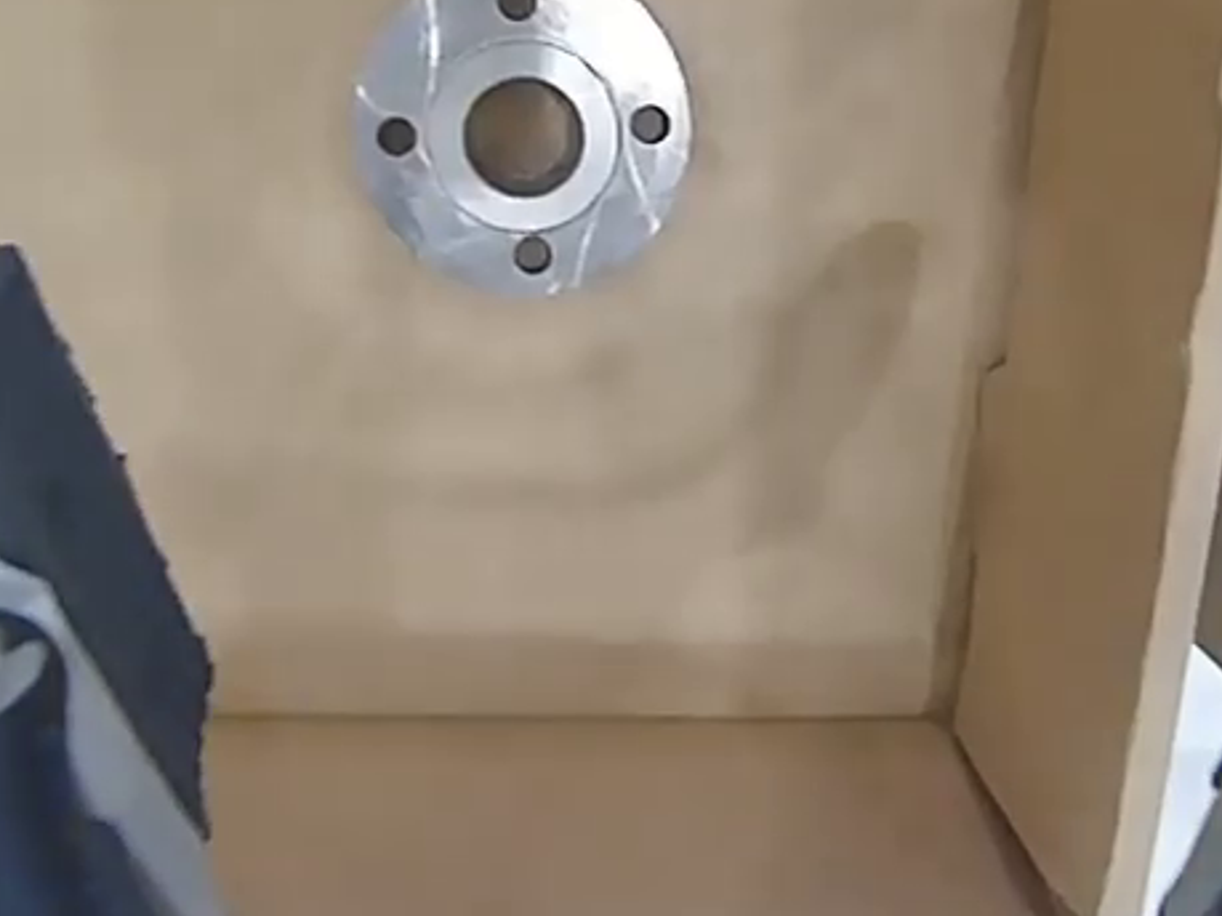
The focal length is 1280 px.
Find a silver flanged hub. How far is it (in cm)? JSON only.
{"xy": [517, 102], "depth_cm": 20.8}
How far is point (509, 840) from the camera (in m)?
0.210
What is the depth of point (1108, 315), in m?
0.193
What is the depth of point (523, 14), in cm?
20.8
